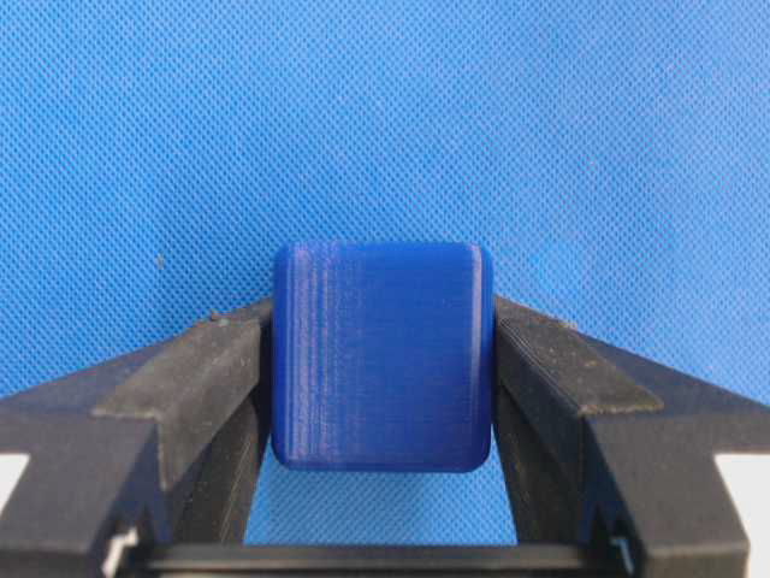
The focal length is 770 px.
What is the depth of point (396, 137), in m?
0.170
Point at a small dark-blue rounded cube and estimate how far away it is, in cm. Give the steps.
Pixel: (381, 355)
Edges: (381, 471), (384, 244)
Size in the image = √((384 − 381)² + (471 − 244)²) = 227 px
Real size ≈ 3.9 cm
Depth = focal length × real size / size in the image = 770 × 3.9 / 227 = 13.2 cm
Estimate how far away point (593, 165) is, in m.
0.171
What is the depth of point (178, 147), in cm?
16.9
